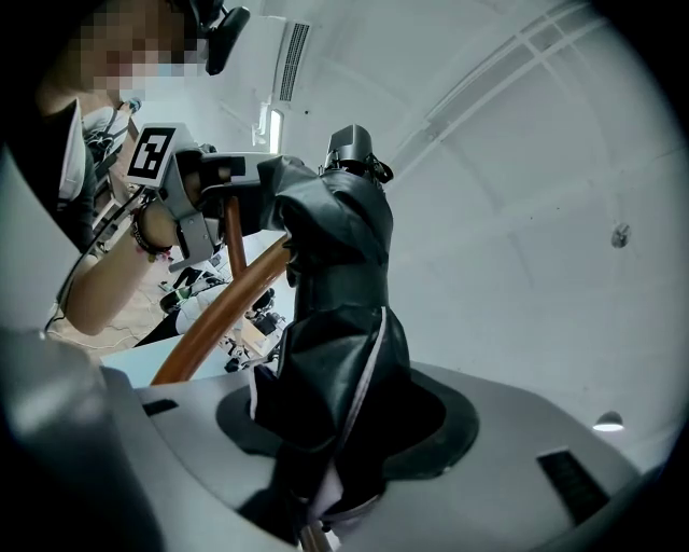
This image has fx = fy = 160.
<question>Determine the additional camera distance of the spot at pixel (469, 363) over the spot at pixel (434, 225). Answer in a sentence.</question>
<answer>It's 1.28 metres deeper.</answer>
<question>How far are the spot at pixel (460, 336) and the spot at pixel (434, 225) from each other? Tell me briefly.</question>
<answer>Just about 2.66 metres.</answer>
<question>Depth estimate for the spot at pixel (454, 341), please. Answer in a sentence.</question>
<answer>That's 3.25 metres.</answer>
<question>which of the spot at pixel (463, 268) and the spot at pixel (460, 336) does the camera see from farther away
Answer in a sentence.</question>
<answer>The spot at pixel (460, 336) is farther.</answer>
